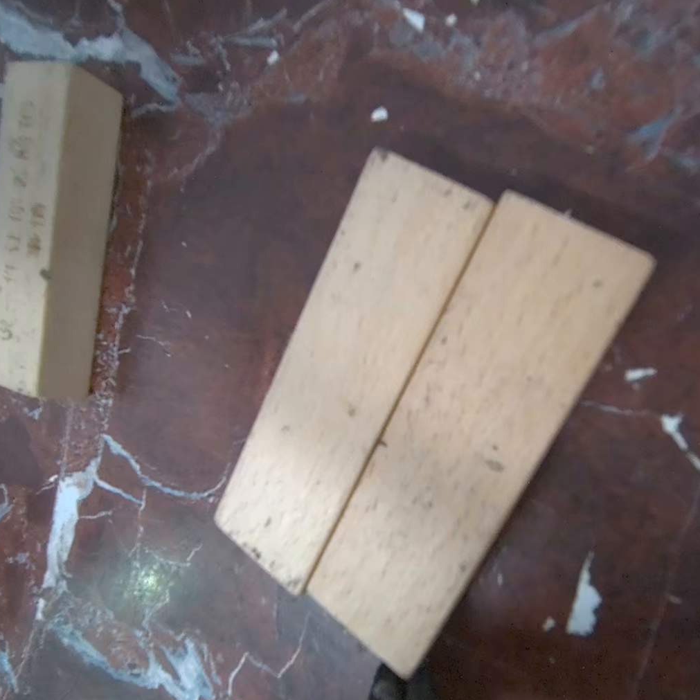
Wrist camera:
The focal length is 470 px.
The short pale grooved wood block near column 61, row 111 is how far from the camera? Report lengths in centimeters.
Close to 11.1 cm.
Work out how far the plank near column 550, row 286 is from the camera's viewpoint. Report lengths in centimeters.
Close to 7.1 cm.
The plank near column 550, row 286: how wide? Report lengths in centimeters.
That'd be about 2.5 cm.
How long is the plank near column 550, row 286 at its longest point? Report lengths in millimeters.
About 74 mm.
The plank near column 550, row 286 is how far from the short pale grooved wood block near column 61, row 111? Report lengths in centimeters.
Close to 12.0 cm.
